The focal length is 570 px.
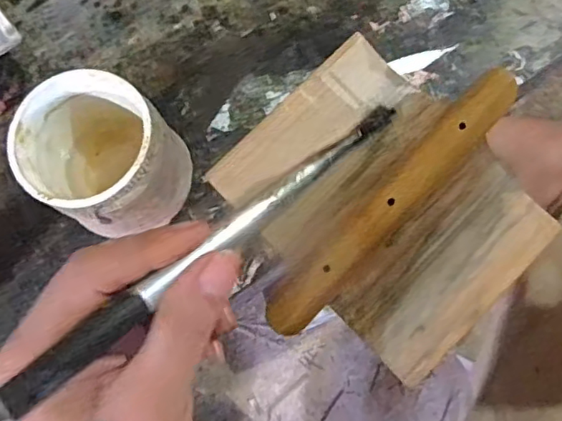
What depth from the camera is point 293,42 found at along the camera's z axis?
521 mm

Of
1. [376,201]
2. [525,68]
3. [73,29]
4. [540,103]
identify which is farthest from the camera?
[540,103]

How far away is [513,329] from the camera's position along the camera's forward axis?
0.522 metres

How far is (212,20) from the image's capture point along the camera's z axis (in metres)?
0.531

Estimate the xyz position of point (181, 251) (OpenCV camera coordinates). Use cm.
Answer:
(-4.0, 1.6, 23.6)

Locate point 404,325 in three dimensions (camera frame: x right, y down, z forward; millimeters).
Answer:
(64, 59, 293)

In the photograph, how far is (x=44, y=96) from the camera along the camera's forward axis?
1.318 feet

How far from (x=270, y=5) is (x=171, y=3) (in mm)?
94

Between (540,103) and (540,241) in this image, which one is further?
(540,103)

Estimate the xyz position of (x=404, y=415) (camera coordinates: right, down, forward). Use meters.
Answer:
(0.203, 0.331, 0.937)

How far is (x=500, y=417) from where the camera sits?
0.502m

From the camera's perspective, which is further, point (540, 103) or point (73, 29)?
point (540, 103)

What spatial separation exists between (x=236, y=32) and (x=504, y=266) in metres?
0.347

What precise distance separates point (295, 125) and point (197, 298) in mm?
115

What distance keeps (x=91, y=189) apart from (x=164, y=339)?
0.872 feet

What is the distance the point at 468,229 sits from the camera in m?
0.292

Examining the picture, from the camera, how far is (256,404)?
96.3 cm

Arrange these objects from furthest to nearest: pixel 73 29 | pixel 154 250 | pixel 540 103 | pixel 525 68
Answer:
pixel 540 103
pixel 73 29
pixel 525 68
pixel 154 250

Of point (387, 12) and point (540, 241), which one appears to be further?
point (387, 12)

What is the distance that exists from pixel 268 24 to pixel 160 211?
0.208 m

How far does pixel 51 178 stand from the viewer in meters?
0.432

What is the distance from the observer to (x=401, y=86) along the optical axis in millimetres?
300

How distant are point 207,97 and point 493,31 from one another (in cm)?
27.2
